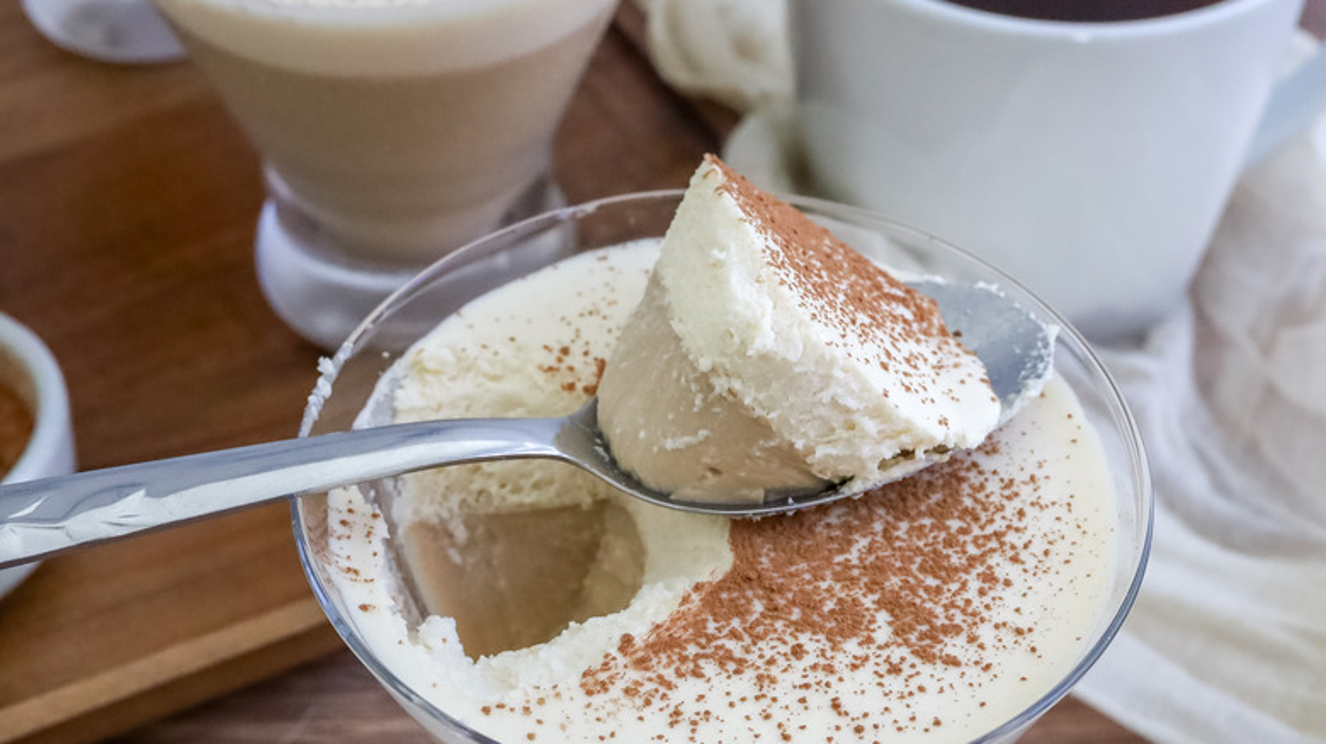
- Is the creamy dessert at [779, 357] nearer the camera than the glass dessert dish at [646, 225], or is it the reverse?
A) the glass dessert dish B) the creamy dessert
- B
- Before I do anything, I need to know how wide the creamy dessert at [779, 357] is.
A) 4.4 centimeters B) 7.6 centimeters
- A
